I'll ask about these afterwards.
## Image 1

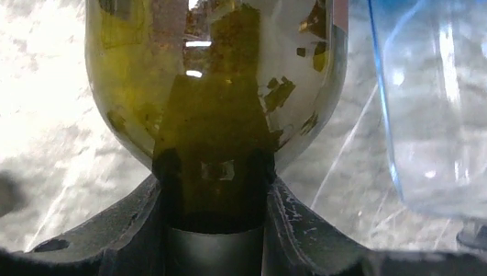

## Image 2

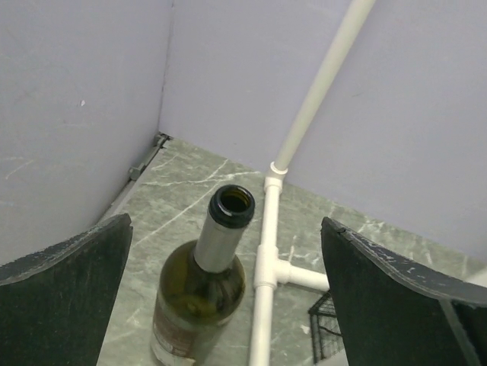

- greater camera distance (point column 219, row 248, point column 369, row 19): point column 369, row 19
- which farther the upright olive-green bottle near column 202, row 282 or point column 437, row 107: point column 437, row 107
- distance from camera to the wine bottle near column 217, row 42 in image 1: 0.087m
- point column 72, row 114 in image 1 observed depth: 0.162m
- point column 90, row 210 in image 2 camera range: 0.474m
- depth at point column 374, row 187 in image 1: 0.201m
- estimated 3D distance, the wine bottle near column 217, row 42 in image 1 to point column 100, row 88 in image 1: 0.034m
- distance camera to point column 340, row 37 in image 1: 0.110m
